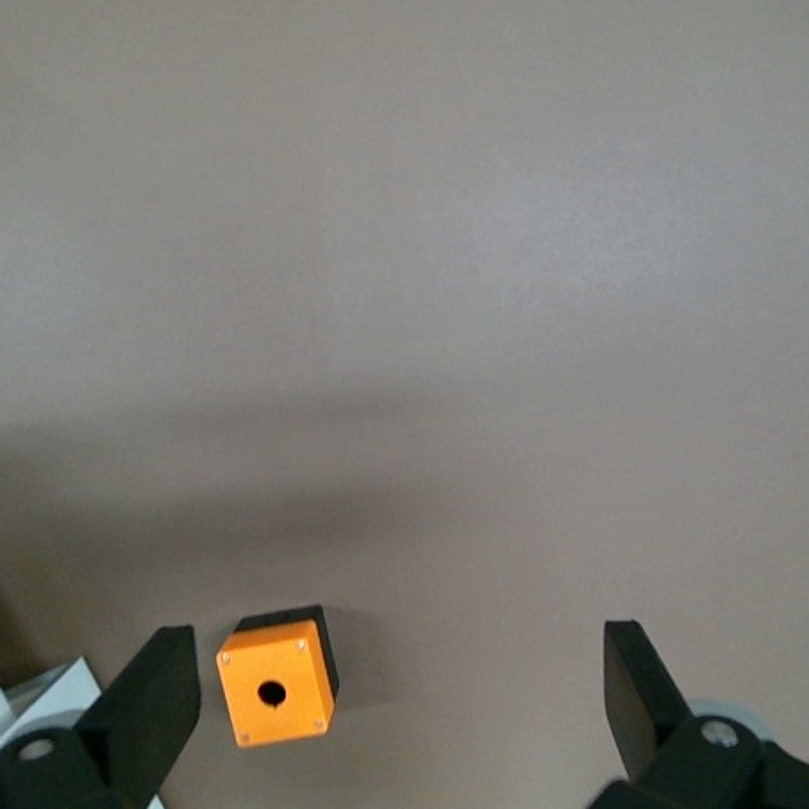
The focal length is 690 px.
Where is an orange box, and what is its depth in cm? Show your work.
Location: (274, 665)
Edges: (266, 615), (290, 737)
Span in pixels = √((290 − 266)² + (737 − 615)²) = 124 px
Physical span ≈ 9.5 cm
Distance from the camera = focal length × physical span ÷ span in pixels = 690 × 9.5 ÷ 124 = 52.9 cm
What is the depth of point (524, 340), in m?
0.554
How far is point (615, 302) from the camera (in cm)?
54.9
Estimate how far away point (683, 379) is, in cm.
55.6
